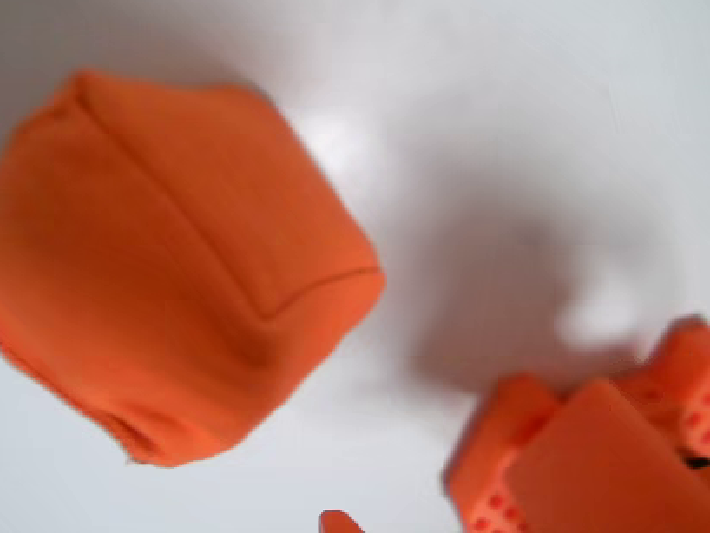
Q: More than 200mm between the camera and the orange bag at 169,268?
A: no
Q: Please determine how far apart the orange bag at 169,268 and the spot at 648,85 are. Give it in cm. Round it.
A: Around 13cm, point to point.
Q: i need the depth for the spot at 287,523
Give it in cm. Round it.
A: Looks like 21cm.
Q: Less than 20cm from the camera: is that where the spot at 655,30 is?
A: yes
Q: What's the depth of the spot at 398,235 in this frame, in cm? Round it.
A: Around 16cm.
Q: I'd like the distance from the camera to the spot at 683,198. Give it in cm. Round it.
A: Its depth is about 17cm.
